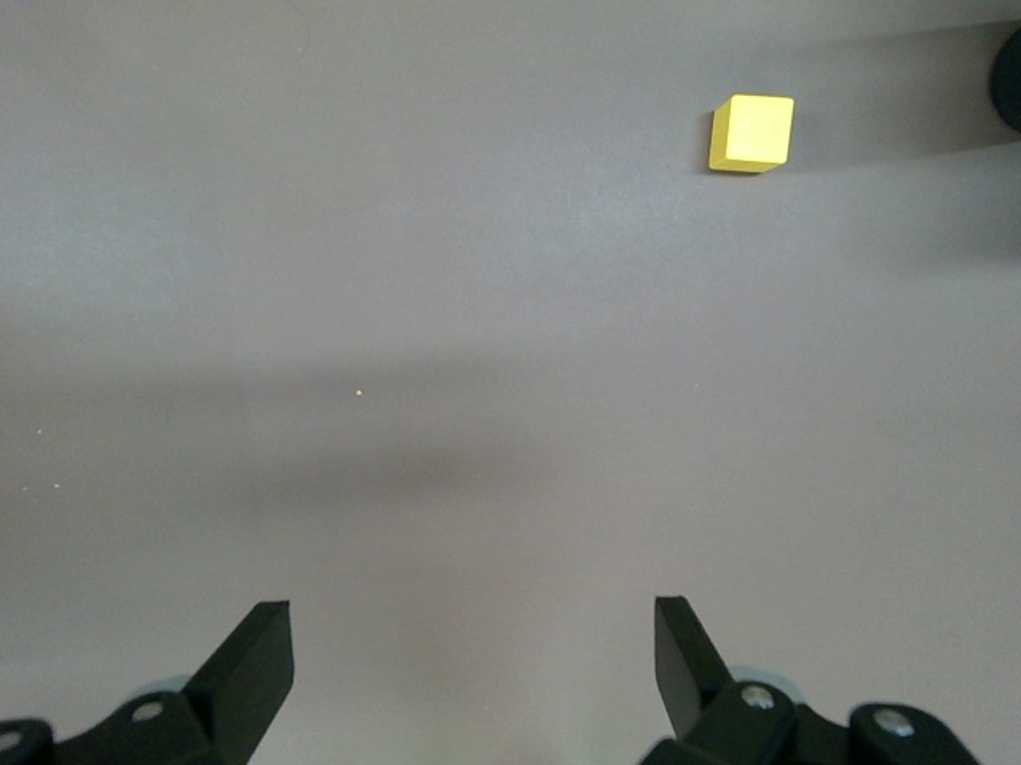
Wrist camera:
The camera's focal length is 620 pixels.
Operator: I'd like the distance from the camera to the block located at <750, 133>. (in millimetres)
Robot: approximately 487 mm
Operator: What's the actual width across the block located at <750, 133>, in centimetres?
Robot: approximately 6.4 cm
